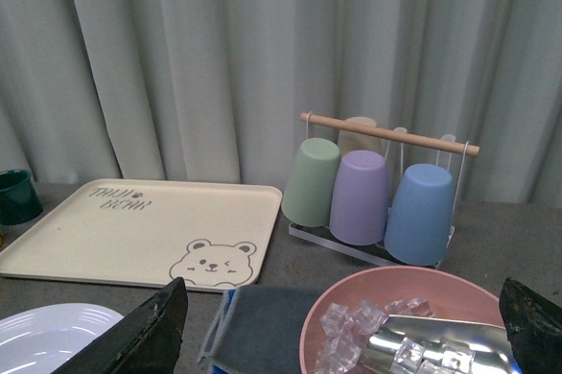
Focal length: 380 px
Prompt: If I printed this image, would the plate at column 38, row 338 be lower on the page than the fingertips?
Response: Yes

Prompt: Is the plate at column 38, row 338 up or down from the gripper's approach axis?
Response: Down

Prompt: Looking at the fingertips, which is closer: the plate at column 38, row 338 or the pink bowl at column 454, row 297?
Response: The pink bowl

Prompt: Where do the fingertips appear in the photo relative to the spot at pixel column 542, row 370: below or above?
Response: Above

